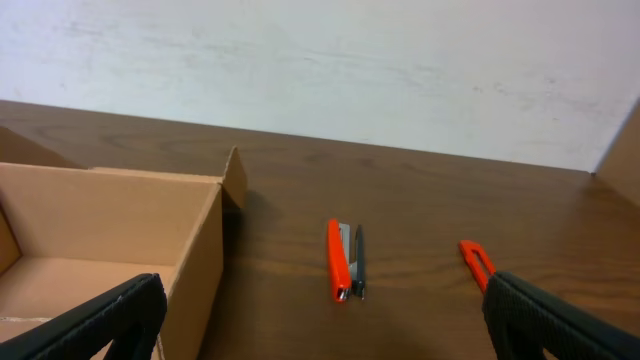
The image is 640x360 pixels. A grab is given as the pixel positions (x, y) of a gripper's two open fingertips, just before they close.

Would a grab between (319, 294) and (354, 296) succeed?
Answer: No

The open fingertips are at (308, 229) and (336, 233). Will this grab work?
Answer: No

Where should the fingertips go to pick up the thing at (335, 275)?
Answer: [[317, 259], [357, 261]]

